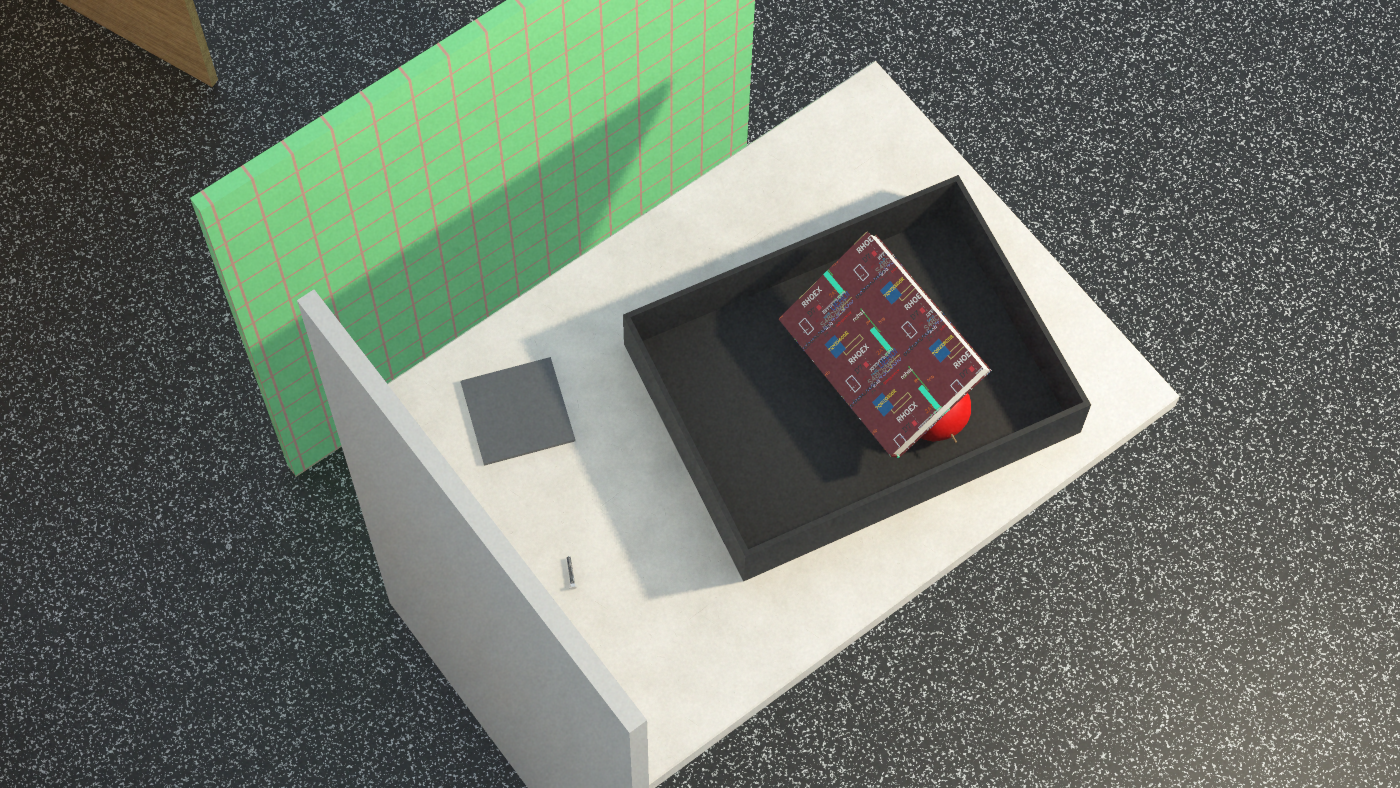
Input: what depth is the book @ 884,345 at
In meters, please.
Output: 2.65 m
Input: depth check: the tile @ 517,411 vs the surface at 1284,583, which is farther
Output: the surface at 1284,583
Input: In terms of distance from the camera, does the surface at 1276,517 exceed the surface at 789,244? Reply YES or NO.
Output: YES
